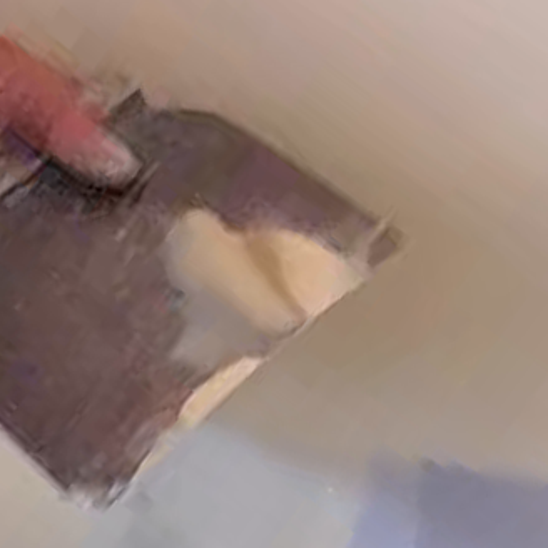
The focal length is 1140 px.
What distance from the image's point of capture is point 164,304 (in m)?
0.315

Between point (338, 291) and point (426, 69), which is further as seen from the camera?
point (426, 69)

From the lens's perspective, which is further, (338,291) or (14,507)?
(14,507)

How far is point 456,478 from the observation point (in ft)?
1.302

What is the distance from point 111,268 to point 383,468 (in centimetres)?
14.3

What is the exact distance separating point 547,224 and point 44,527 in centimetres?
27.7

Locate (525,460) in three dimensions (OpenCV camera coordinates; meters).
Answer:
(0.083, 0.062, 0.381)

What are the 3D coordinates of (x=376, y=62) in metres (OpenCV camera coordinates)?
(0.033, -0.067, 0.378)

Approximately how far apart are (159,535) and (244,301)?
20.5 cm

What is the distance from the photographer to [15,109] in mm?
343

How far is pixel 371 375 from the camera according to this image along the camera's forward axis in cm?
39.9

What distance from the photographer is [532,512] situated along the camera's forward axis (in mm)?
385

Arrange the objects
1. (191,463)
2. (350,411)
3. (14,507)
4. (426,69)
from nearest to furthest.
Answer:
(426,69) → (350,411) → (191,463) → (14,507)

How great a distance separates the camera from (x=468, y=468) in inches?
15.47

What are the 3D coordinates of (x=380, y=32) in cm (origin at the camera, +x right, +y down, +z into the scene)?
(3.3, -7.7, 37.7)

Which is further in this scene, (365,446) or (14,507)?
(14,507)

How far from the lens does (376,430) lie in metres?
0.407

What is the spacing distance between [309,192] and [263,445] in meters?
0.135

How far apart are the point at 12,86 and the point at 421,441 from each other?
182 mm

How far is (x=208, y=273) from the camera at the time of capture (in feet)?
1.042

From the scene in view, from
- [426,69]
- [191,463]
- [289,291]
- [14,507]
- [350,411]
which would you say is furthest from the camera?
[14,507]

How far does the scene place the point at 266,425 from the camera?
433 millimetres

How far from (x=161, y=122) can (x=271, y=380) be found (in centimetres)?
11.3
